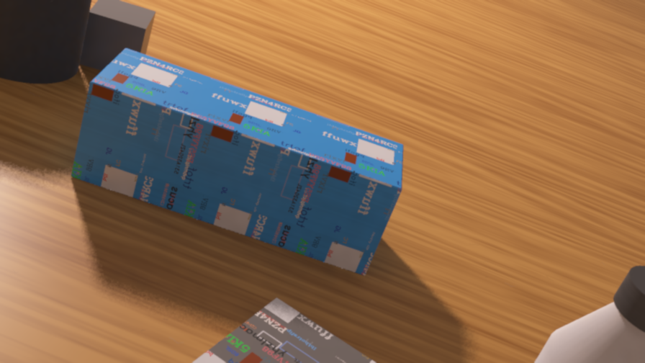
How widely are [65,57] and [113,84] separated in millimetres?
141

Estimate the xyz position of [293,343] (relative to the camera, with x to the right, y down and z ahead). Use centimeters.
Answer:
(-1.5, 8.5, 42.7)

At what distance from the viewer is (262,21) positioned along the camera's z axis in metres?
0.879

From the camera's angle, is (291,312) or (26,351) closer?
(26,351)

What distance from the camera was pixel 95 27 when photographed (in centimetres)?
63.4

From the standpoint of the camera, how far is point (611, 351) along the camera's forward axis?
1.025 ft

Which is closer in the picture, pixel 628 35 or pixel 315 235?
pixel 315 235

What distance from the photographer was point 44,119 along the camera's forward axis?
0.559 metres

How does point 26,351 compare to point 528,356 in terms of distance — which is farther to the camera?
point 528,356

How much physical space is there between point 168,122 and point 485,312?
0.779ft

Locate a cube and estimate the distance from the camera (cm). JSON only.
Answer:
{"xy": [115, 32], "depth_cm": 63.6}

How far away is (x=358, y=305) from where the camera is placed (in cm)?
49.2

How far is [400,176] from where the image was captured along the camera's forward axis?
1.654 feet

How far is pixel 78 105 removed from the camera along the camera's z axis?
0.591 m

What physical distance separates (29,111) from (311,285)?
0.236 m

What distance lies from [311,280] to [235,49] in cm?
35.1

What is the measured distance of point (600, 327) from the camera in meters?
0.319

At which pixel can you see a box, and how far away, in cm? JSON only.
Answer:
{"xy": [238, 160], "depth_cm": 49.2}

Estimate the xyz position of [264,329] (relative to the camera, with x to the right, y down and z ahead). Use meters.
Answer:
(-0.031, 0.078, 0.429)
